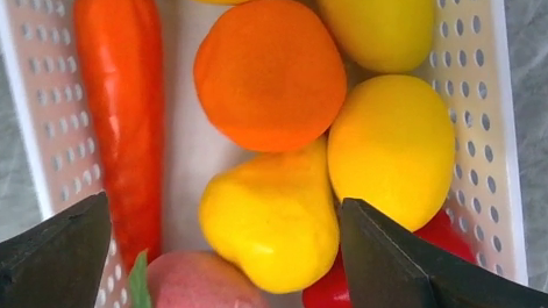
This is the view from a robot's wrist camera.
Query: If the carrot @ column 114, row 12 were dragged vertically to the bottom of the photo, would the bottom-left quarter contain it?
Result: yes
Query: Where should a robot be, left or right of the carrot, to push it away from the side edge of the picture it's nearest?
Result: left
